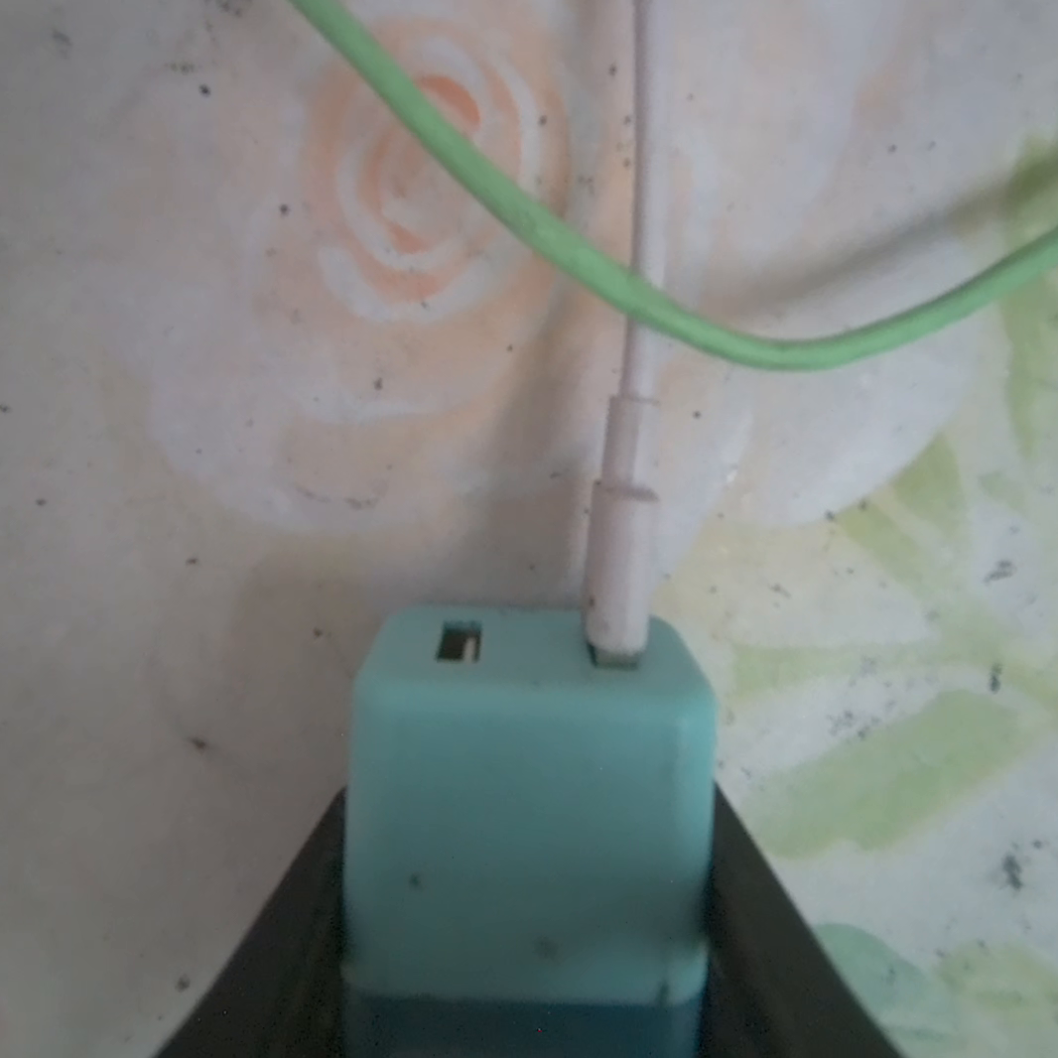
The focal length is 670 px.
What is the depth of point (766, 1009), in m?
0.060
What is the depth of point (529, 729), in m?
0.069
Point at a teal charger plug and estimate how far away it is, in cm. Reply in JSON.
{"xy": [531, 764], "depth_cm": 7.0}
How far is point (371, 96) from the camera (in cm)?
8.6
